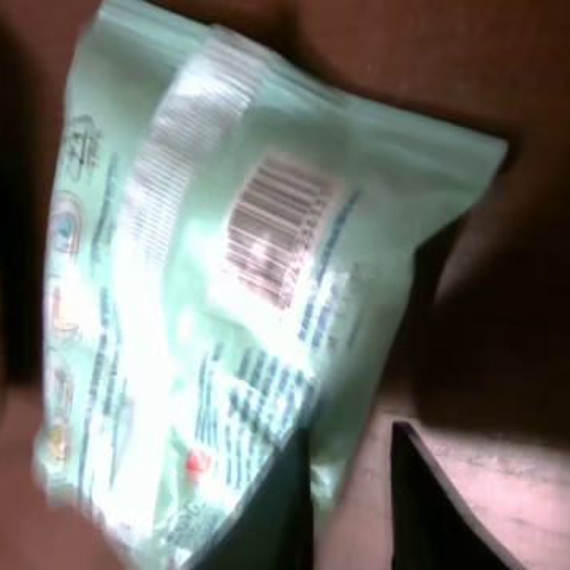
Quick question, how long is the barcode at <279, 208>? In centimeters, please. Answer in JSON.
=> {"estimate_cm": 2.2}
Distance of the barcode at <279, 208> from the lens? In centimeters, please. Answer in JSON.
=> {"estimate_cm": 8.1}
